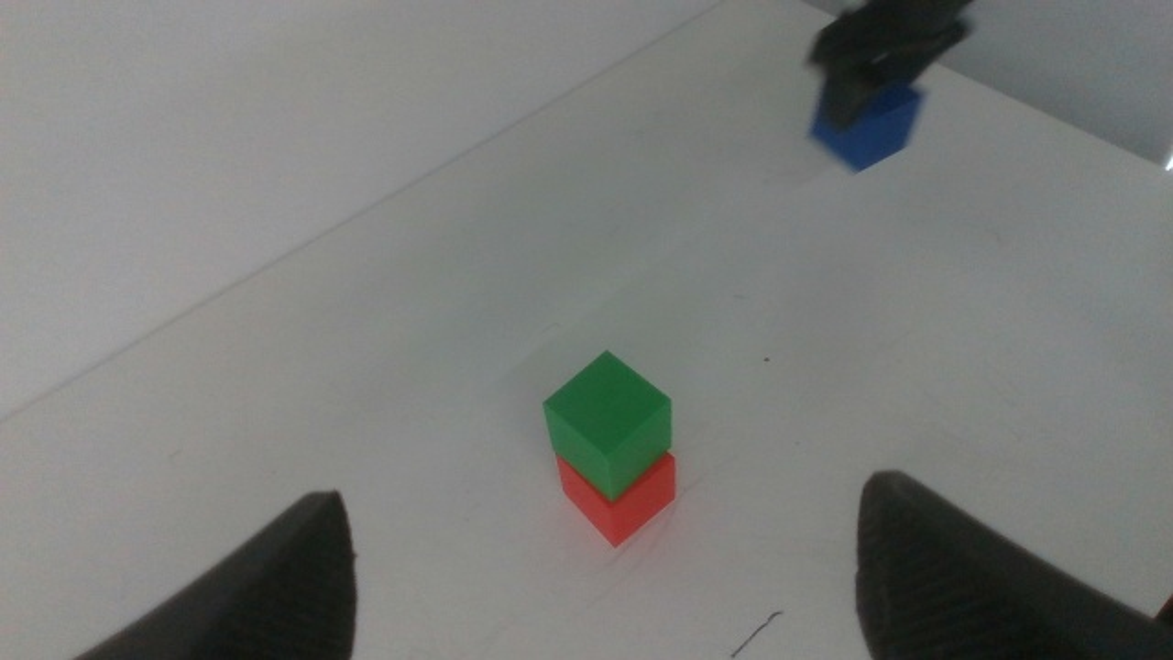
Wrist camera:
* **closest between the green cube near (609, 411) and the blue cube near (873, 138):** the green cube
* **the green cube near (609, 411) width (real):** 6.9 cm
